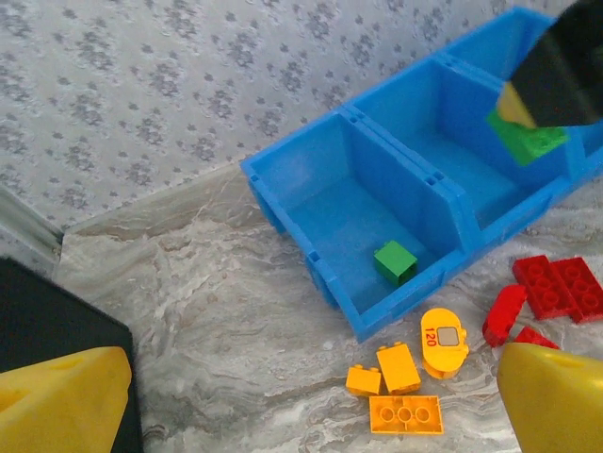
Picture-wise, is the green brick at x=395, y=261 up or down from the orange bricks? up
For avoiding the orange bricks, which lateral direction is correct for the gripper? left
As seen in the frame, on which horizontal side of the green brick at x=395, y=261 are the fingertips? left
